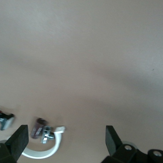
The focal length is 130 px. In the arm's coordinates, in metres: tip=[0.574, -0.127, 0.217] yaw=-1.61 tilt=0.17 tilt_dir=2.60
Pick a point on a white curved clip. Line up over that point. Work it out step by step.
White curved clip: pixel (45, 153)
Going straight down, the gripper lands at: (77, 86)
Gap right in the image ≈ -0.110 m
Gap up in the image ≈ -0.228 m
Image right, in the arm's axes = (cos(yaw), sin(yaw)) = (cos(-1.61), sin(-1.61)) = (-0.039, -0.999)
Image up, in the arm's axes = (-sin(yaw), cos(yaw)) = (0.999, -0.039)
Move = gap right × image right + gap up × image up = -0.110 × (-0.039, -0.999) + (-0.228) × (0.999, -0.039) = (-0.223, 0.119) m
Target = tip + move = (0.574, -0.127) + (-0.223, 0.119) = (0.351, -0.008) m
Distance to move = √((-0.223)² + 0.119²) = 0.253 m
Lined up to begin with (within 0.02 m)? 0.253 ≥ 0.02, so no
